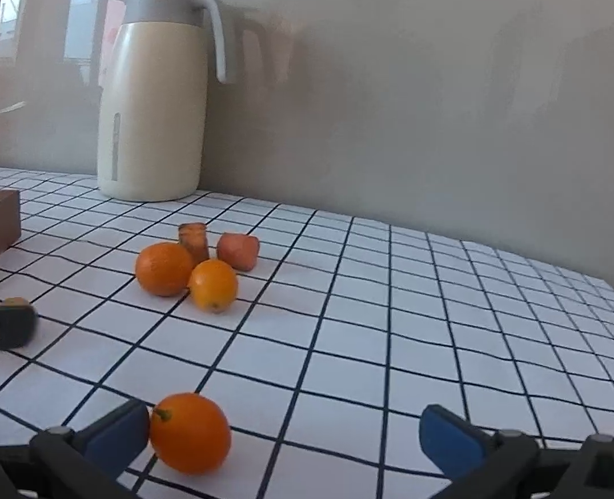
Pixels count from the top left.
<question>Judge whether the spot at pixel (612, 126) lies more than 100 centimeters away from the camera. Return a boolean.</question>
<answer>False</answer>
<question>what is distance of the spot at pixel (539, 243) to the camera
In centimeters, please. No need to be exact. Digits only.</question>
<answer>53</answer>
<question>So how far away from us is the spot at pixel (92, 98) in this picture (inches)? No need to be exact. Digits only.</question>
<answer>23</answer>
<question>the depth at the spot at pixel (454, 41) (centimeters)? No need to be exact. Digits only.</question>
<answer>47</answer>
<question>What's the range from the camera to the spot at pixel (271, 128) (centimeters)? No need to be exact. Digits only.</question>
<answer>55</answer>
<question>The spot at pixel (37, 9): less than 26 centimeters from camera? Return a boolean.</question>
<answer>False</answer>
